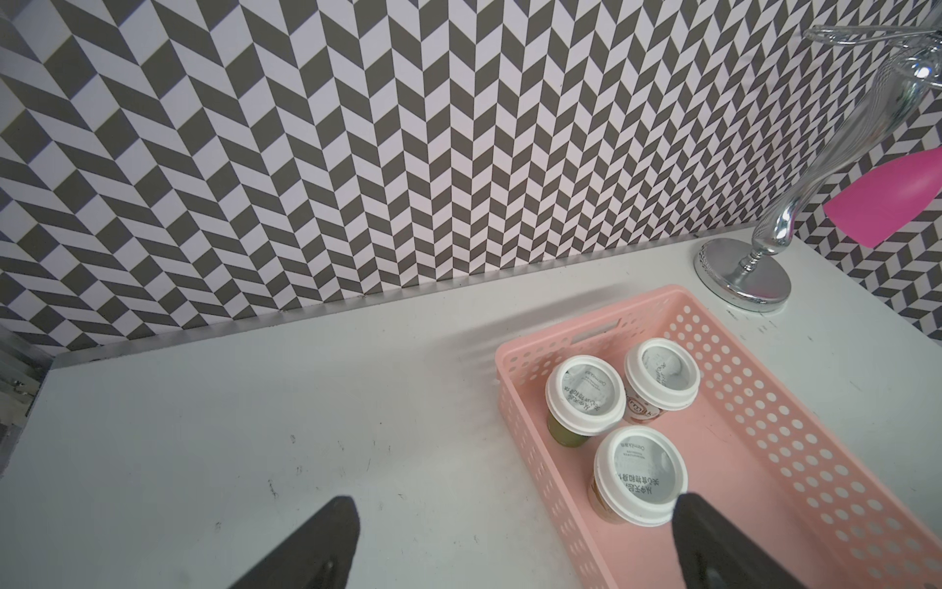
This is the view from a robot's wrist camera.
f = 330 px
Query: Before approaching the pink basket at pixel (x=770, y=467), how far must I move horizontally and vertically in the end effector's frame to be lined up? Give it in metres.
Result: 0.288 m to the right, then 0.204 m down.
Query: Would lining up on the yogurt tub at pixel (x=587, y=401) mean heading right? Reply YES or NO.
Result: YES.
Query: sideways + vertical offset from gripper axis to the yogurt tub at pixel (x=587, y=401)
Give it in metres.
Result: 0.083 m to the right, then 0.116 m down.
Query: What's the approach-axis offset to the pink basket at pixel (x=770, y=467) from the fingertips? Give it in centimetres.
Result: 17.9 cm.
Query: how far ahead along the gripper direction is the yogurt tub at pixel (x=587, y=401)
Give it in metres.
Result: 0.173 m.
